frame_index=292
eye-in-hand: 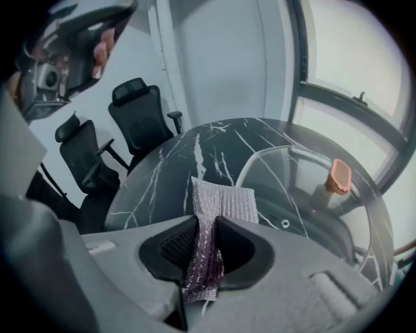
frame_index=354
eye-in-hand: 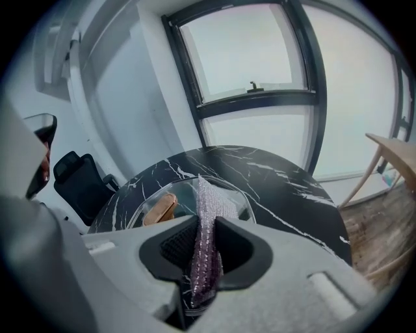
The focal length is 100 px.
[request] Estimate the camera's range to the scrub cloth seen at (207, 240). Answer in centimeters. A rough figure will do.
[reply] 9 centimetres.
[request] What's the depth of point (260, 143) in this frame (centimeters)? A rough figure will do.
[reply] 76 centimetres.
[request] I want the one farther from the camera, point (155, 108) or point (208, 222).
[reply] Point (155, 108).
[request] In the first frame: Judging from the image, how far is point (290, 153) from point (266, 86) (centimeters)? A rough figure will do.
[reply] 39 centimetres.
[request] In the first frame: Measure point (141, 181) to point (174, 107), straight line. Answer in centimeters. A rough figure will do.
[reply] 71 centimetres.
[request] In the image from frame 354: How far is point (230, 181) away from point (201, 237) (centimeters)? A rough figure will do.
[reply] 18 centimetres.
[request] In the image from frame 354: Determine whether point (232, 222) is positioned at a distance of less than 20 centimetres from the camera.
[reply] Yes.
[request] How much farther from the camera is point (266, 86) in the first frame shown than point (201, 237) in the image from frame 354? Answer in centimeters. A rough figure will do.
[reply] 27 centimetres.
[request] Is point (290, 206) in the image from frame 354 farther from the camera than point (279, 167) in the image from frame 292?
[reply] No.
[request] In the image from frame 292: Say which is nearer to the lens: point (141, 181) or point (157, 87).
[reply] Point (141, 181).
